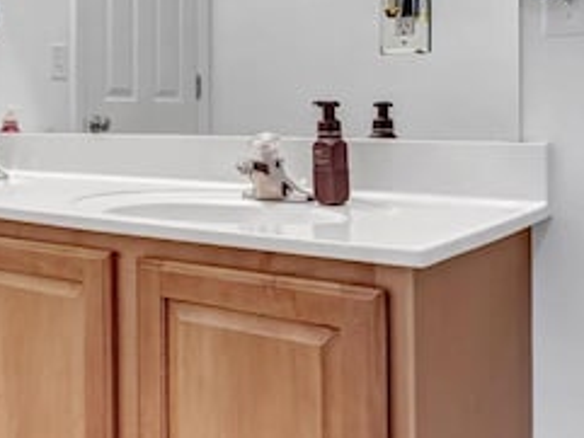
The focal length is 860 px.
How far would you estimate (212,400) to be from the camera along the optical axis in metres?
1.15

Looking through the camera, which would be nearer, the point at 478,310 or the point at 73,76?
the point at 478,310

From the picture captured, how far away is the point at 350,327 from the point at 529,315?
54cm

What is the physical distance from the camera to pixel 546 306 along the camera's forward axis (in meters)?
1.49

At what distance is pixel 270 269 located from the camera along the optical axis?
3.60ft

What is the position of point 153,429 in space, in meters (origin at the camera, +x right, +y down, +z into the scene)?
(-0.19, 0.29, 1.20)

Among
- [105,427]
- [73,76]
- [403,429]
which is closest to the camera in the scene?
[403,429]

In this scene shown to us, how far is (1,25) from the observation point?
2.14m

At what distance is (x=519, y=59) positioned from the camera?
1492 mm

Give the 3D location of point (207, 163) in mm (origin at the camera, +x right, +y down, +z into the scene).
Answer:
(-181, -118, 1820)

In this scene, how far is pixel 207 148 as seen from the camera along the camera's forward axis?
5.97ft

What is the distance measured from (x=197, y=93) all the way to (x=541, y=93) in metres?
0.70

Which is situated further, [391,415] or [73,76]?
[73,76]

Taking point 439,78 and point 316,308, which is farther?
point 439,78

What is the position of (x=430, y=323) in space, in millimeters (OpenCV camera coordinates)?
(157, 121, 1078)

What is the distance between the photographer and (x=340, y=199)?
1.50 meters

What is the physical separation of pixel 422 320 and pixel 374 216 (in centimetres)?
31

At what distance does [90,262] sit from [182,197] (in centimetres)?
41

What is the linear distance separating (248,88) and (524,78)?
0.54 meters

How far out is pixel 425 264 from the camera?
101 cm

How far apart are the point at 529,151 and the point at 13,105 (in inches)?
50.3

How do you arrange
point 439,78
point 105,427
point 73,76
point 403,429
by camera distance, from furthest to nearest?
point 73,76 → point 439,78 → point 105,427 → point 403,429

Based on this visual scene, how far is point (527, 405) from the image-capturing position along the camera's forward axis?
1.48m
